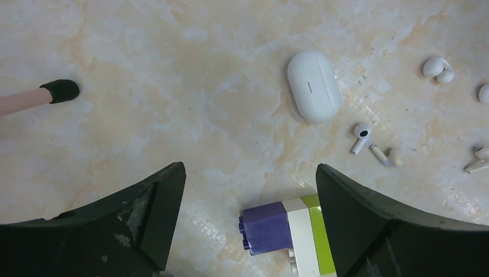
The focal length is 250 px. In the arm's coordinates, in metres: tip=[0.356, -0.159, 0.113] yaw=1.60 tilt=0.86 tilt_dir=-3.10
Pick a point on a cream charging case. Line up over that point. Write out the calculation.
Cream charging case: pixel (309, 70)
Where the gripper would land: (250, 157)
Offset right in the image ~ 0.053 m
Offset up in the image ~ 0.077 m
Image right, in the arm's axes = (cos(yaw), sin(yaw)) = (cos(1.60), sin(1.60)) = (-0.029, 1.000)
Image up, in the arm's axes = (-sin(yaw), cos(yaw)) = (-1.000, -0.029)
Move = offset right * image right + offset up * image up = 0.053 * (-0.029, 1.000) + 0.077 * (-1.000, -0.029) = (-0.079, 0.051) m
Target = tip + move = (0.356, -0.159) + (-0.079, 0.051) = (0.277, -0.108) m
Length of the move = sqrt((-0.079)**2 + 0.051**2) = 0.094 m
Lined up before the move (within 0.02 m)? 0.094 >= 0.02, so no
